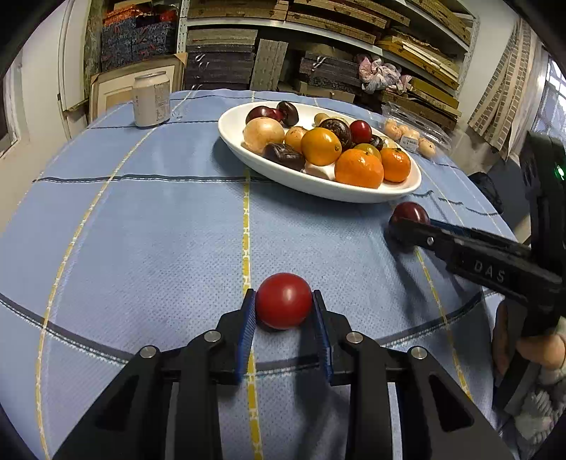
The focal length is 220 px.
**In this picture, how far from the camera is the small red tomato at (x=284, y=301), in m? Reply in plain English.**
0.105 m or so.

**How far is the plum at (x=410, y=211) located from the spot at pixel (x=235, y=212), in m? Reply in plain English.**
0.148 m

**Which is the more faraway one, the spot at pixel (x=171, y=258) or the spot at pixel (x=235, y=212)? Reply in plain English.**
The spot at pixel (x=235, y=212) is further away.

